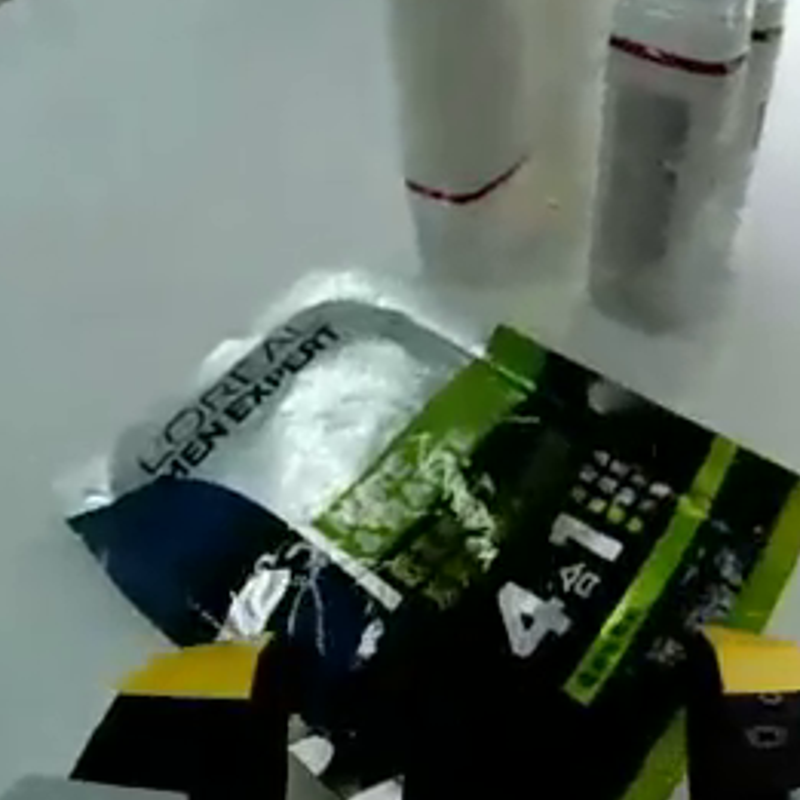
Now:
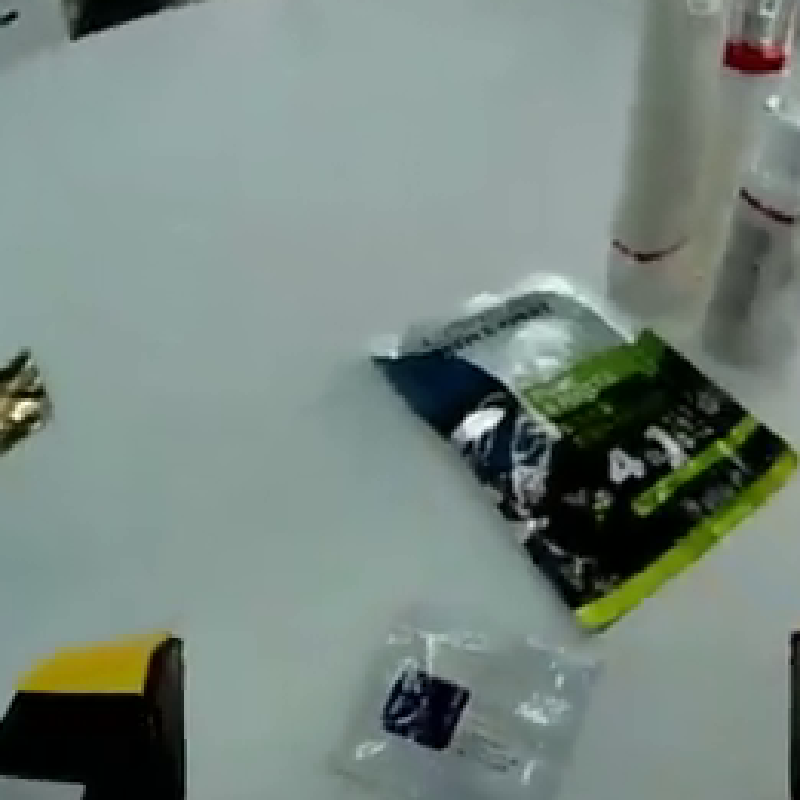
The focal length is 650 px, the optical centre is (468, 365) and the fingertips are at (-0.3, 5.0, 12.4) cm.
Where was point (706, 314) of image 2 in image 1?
[589, 266]
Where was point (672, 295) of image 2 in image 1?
[512, 242]
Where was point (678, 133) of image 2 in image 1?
out of view
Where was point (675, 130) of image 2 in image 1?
out of view
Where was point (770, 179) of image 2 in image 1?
[671, 6]
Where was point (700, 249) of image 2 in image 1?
[551, 164]
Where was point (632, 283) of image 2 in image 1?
[453, 241]
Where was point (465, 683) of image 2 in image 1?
out of view
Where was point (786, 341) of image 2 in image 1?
[716, 277]
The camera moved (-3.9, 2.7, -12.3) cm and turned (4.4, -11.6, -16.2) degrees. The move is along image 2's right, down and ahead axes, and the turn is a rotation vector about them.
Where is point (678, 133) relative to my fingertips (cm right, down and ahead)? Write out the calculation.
In image 1: out of view, so can't triangulate
Depth ~ 24.5 cm
Right of the camera ~ 8.6 cm
Down from the camera ~ -9.5 cm
Offset = (right, down, depth) - fingertips = (8.6, -9.5, 24.5) - (-0.3, 5.0, 12.4) = (8.9, -14.5, 12.1) cm
Between the fingers? no
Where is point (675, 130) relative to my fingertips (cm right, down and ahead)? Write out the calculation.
In image 1: out of view, so can't triangulate
Depth ~ 24.5 cm
Right of the camera ~ 8.5 cm
Down from the camera ~ -9.7 cm
Offset = (right, down, depth) - fingertips = (8.5, -9.7, 24.5) - (-0.3, 5.0, 12.4) = (8.8, -14.7, 12.1) cm
Between the fingers? no
